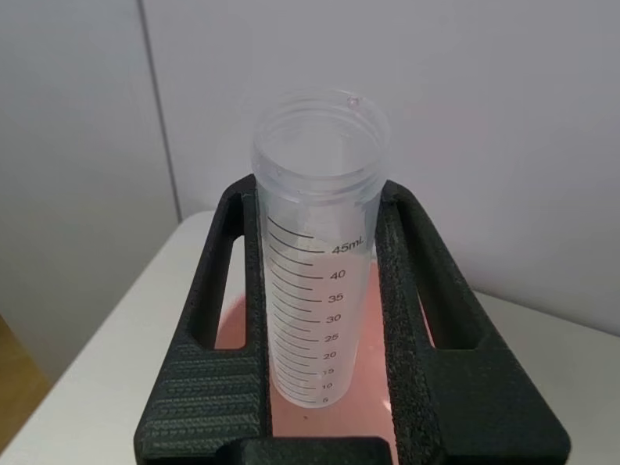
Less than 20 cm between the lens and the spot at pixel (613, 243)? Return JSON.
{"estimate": false}

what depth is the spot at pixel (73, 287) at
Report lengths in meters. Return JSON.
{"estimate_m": 0.642}

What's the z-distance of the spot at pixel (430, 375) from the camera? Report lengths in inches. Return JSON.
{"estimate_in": 3.0}

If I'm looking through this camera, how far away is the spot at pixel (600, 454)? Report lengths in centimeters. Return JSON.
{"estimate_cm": 30.5}

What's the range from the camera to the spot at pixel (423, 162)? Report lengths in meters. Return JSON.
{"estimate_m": 0.318}

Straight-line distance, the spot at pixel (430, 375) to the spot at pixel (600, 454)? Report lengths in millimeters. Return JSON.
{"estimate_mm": 292}

